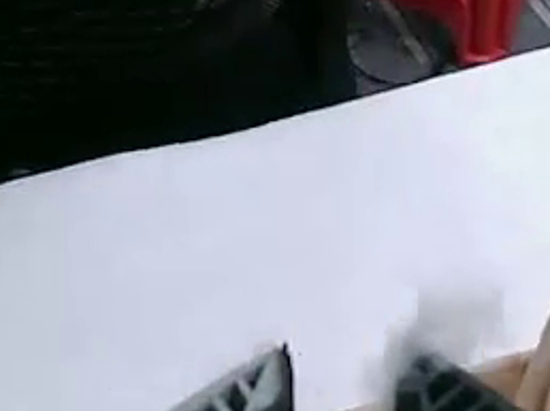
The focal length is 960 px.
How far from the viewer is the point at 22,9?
649mm

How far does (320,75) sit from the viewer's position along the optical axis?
32.01 inches

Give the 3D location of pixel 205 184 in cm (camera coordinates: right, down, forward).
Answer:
(-3.1, -1.0, 43.6)

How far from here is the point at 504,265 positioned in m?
0.399

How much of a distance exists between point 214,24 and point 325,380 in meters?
0.405

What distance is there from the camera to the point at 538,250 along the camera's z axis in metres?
0.403

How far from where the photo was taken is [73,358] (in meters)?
0.384

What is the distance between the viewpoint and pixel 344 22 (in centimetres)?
78.1

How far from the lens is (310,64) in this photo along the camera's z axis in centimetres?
80.4

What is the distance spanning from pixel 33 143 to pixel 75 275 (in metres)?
0.338

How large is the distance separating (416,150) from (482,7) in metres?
0.989

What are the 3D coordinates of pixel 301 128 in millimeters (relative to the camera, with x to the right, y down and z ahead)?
(13, -36, 455)

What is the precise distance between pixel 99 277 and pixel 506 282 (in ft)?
0.555

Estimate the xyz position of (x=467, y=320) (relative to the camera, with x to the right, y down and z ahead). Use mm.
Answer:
(78, 46, 383)

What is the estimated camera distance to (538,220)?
0.412 meters

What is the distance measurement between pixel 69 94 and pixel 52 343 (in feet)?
1.143

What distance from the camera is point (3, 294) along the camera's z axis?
1.332ft

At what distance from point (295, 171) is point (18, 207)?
12.3cm
